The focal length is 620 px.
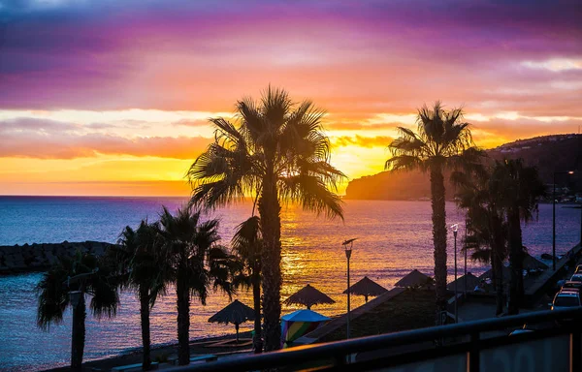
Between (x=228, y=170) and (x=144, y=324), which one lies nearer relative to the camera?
(x=228, y=170)

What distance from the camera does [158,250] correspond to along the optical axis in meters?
22.7

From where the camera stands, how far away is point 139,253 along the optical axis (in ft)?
75.6

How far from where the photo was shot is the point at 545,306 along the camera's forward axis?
3581 centimetres

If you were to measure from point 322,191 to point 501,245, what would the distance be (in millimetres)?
23885

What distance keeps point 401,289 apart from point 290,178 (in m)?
23.3

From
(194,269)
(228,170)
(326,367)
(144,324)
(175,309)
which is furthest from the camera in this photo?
(175,309)

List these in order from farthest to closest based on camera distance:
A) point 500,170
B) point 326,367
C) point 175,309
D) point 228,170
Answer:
1. point 175,309
2. point 500,170
3. point 228,170
4. point 326,367

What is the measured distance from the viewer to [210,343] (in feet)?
132

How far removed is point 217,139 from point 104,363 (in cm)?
2029

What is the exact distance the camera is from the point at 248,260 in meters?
30.3

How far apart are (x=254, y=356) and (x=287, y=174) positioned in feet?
47.4

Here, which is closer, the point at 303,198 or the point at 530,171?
the point at 303,198

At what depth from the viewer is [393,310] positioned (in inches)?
1270

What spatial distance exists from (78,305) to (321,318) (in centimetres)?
1334

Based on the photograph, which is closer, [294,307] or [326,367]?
[326,367]

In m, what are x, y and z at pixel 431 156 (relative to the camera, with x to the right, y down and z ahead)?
(6.41, -1.35, 28.25)

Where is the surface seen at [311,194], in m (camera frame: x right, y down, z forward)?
(0.58, 0.23, 17.23)

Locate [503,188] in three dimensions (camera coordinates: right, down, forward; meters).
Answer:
(12.12, 0.14, 35.16)

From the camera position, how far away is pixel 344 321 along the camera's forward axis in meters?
28.4

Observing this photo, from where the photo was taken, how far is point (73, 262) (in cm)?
2602

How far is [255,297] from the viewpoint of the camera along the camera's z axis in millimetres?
31625

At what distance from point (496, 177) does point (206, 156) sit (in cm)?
2373
